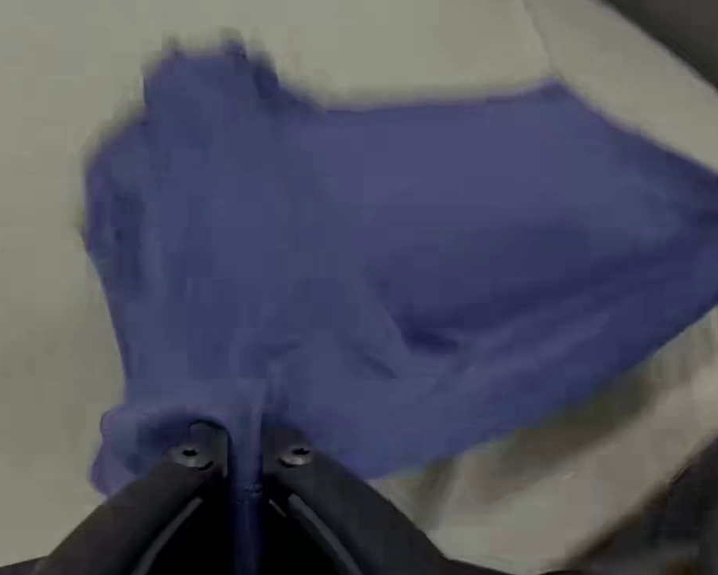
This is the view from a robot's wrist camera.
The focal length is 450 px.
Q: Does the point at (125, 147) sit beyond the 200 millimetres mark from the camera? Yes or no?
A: Yes.
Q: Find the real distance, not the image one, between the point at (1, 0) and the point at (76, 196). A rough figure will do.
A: Roughly 649 millimetres.
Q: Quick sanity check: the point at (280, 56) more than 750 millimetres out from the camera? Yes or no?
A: No.
